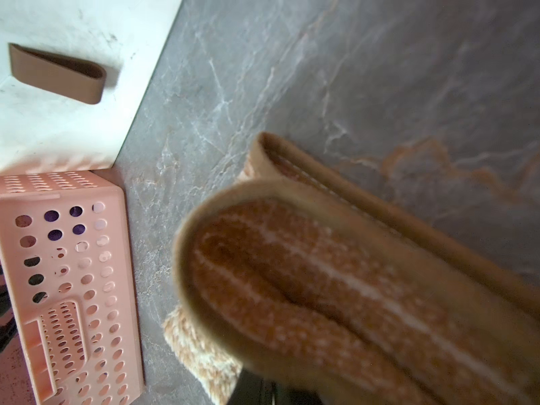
tool tip to the pink basket near <57, 215> - 195 millimetres
